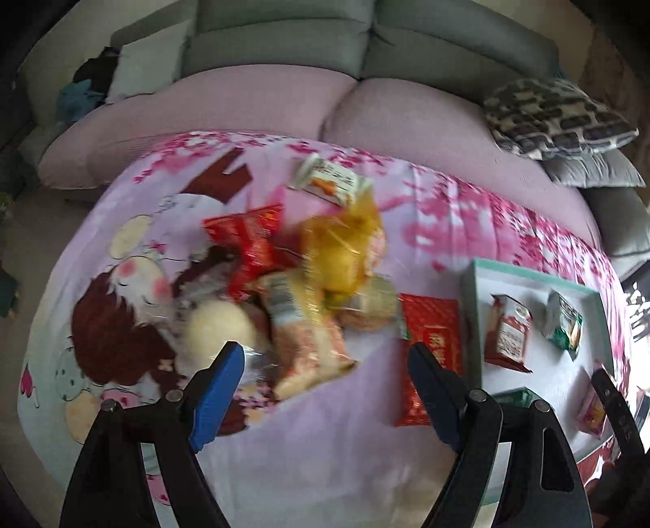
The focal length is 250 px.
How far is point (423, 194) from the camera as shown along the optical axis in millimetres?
286

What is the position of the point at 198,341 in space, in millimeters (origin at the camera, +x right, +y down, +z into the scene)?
(-85, 42, 150)

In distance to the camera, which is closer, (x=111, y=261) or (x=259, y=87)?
(x=111, y=261)

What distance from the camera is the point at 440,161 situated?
0.338 metres

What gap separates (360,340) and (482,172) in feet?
1.180

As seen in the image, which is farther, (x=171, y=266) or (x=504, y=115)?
(x=504, y=115)

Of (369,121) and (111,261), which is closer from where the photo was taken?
(111,261)

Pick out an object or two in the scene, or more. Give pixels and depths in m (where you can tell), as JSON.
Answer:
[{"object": "red flat packet", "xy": [433, 349]}, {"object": "pink cover", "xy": [284, 102], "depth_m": 0.427}]

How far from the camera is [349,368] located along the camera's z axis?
17.0 cm

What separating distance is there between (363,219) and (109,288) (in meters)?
0.262

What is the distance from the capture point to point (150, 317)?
190 millimetres

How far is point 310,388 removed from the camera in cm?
17.0

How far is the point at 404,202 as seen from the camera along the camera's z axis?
0.275 metres

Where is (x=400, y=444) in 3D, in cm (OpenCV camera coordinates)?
(5.9, 12.7, 15.5)

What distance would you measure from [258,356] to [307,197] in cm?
17.9

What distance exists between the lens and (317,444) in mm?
155

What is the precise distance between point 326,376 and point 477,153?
0.448 m

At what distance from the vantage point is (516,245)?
0.258 m
